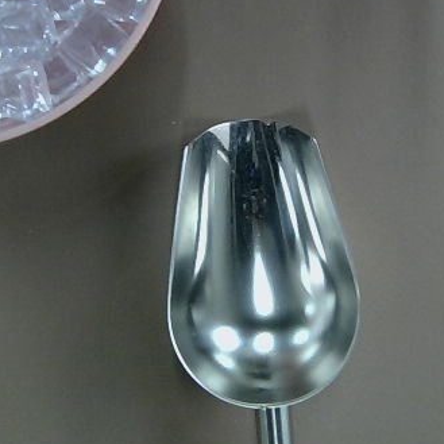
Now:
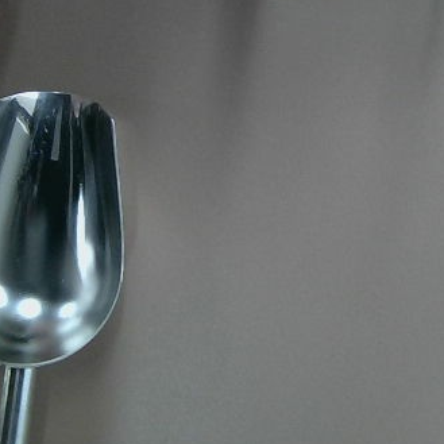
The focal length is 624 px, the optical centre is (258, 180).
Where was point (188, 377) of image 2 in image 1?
[418, 381]
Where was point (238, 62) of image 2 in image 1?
[416, 53]
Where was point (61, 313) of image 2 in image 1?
[296, 341]
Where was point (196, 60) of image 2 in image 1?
[373, 58]
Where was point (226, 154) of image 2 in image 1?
[419, 150]
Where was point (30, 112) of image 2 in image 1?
[226, 146]
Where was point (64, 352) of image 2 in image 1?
[312, 382]
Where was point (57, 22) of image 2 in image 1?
[227, 47]
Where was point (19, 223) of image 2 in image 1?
[239, 260]
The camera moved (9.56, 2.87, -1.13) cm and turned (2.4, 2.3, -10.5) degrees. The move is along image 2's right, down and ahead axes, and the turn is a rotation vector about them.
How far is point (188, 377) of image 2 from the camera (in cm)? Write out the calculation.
In image 1: (418, 381)
Lens distortion: small
Without the rotation = (418, 381) rotated by (-2.4, -2.3, 10.5) degrees = (352, 432)
Parallax in x = 352 - 188 = 164 px
Pixels from centre = 352 - 258 = 94 px
Depth = (focal length * move right - pixels from centre * move ahead) / parallax = (624 * 9.56 - 94 * (-1.13)) / 164 = (5965.44 - (-106.22)) / 164 = 6071.66 / 164 = 37.0 cm
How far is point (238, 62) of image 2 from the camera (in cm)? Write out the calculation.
In image 1: (416, 53)
Lens distortion: small
Without the rotation = (416, 53) rotated by (-2.4, -2.3, 10.5) degrees = (406, 109)
Parallax in x = 406 - 238 = 168 px
Pixels from centre = 406 - 258 = 148 px
Depth = (focal length * move right - pixels from centre * move ahead) / parallax = (624 * 9.56 - 148 * (-1.13)) / 168 = (5965.44 - (-167.24)) / 168 = 6132.68 / 168 = 36.5 cm
